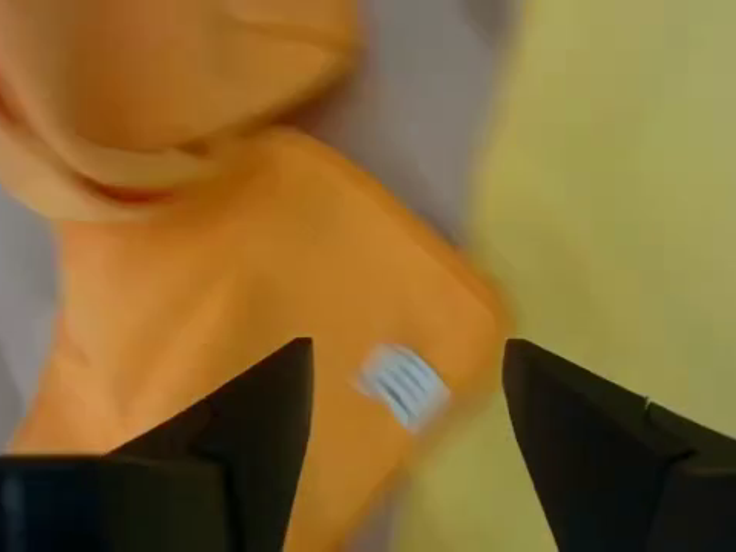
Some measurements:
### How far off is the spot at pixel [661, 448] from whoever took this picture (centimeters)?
It's about 6.1 centimeters away.

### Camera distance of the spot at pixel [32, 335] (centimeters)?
Somewhere near 22.2 centimeters.

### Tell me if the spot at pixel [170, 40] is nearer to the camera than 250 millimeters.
Yes

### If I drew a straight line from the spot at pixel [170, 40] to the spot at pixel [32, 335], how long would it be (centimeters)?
It's about 14.6 centimeters.

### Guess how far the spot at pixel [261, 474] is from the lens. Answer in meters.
I'd say 0.069 meters.

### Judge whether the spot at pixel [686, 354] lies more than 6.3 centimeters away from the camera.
Yes

